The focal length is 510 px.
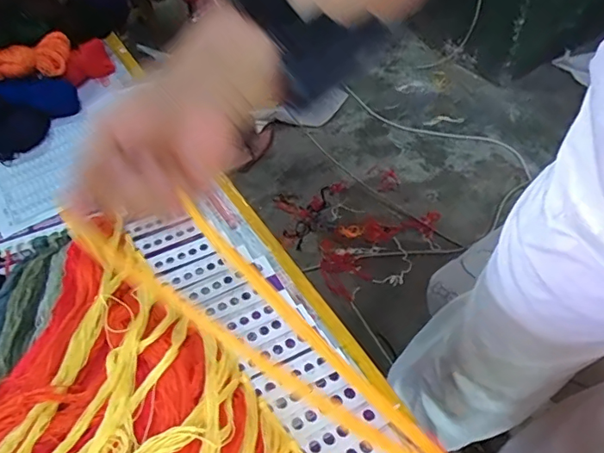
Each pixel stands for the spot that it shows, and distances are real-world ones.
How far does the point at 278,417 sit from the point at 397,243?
40.41 inches

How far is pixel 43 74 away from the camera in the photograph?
2.668ft

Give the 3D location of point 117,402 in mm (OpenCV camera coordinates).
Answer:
(-154, 147, 417)

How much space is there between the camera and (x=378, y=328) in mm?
1238

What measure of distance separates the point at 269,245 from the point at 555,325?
0.30 metres

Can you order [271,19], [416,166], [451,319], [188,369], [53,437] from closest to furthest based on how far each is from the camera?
[271,19]
[53,437]
[188,369]
[451,319]
[416,166]

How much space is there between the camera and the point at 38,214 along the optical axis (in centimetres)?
64.6

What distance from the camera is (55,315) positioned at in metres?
0.48

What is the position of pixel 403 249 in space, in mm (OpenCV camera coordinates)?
(276, 62, 1413)

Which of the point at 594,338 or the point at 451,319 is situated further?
the point at 451,319

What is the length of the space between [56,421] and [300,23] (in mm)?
354

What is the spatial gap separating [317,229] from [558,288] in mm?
1012

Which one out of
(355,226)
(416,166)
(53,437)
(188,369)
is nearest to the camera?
(53,437)

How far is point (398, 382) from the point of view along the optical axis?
91.3cm

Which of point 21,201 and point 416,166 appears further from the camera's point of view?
point 416,166

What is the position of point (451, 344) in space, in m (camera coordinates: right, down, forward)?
(0.199, 0.157, 0.693)

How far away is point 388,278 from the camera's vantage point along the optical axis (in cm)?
134.1

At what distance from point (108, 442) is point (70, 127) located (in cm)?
54.2

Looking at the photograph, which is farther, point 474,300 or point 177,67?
point 474,300

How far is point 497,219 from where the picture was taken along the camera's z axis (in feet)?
4.75

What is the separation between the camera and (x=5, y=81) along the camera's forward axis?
2.600 ft

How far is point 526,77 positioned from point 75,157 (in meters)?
1.65

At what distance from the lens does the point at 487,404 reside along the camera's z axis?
0.73 metres
